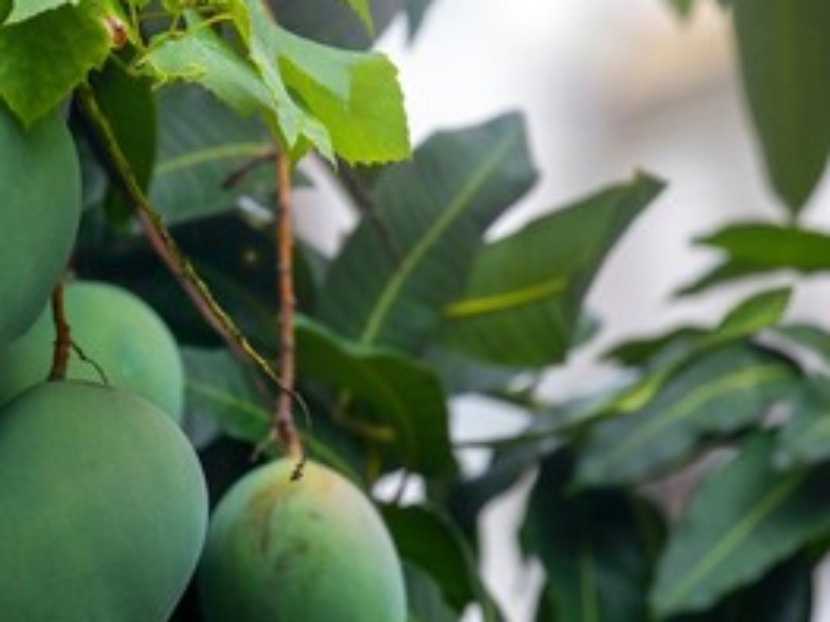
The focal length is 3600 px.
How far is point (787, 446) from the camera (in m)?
1.558
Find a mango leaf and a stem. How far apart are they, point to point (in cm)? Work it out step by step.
Mango leaf: at (591, 610), depth ≈ 156.1 cm
Stem: at (168, 241), depth ≈ 114.0 cm
Offset in the image plane ≈ 23.7 cm
Depth offset = 156.1 - 114.0 = 42.1 cm
Total distance = sqrt(offset in the image plane^2 + depth offset^2) = sqrt(23.7^2 + 42.1^2) = 48.3 cm
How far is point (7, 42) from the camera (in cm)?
105.8
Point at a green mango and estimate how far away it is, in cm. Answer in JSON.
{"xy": [67, 541], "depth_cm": 110.0}
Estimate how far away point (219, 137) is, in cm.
142.1
